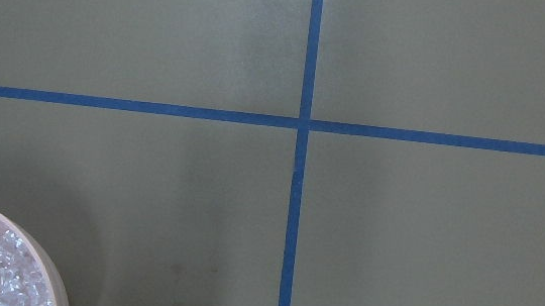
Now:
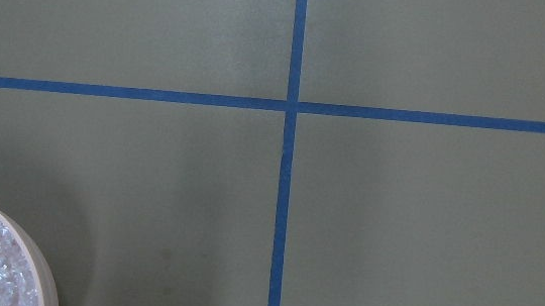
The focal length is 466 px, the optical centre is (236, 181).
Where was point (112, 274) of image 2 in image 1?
[122, 286]
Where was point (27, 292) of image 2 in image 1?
[40, 304]
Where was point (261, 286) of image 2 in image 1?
[270, 302]
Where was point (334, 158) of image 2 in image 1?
[345, 176]
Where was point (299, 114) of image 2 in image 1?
[311, 132]
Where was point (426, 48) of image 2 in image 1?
[437, 70]
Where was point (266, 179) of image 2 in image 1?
[277, 195]
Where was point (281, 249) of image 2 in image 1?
[290, 266]
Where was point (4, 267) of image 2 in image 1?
[17, 278]
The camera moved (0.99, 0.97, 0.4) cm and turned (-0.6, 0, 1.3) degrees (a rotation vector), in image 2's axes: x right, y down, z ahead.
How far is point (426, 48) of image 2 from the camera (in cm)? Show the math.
In image 1: (437, 70)
Lens distortion: small
With the camera's turn undone = (437, 70) rotated by (0.6, 0, -1.3) degrees = (435, 60)
Shift in y = 60 − 48 = 12 px
Pixels from centre = 60 − 181 = -121 px
Depth = (focal length × move down − pixels from centre × move ahead) ÷ shift = (466 × 0.97 − (-121) × 0.4) ÷ 12 = (452.02 − (-48.4)) ÷ 12 = 500.42 ÷ 12 = 41.7 cm
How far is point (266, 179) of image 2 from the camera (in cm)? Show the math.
In image 1: (277, 195)
Lens distortion: small
With the camera's turn undone = (277, 195) rotated by (0.6, 0, -1.3) degrees = (277, 189)
Shift in x = 277 − 266 = 11 px
Pixels from centre = 277 − 236 = 41 px
Depth = (focal length × move right − pixels from centre × move ahead) ÷ shift = (466 × 0.99 − 41 × 0.4) ÷ 11 = (461.34 − 16.4) ÷ 11 = 444.94 ÷ 11 = 40.4 cm
